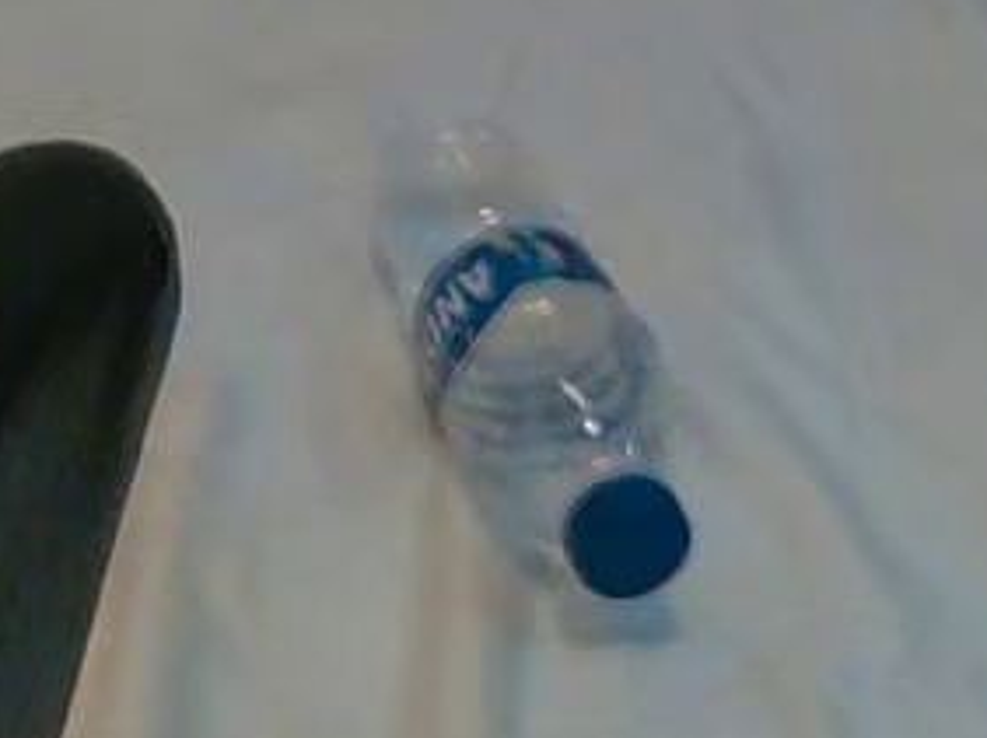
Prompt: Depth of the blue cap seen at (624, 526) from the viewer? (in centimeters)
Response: I'd say 34.2 cm.

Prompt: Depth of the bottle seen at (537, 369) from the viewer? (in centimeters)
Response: I'd say 37.3 cm.

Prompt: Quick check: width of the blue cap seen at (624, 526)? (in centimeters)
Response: I'd put it at 2.8 cm.

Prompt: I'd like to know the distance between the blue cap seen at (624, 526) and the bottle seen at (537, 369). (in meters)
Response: It's about 0.050 m.

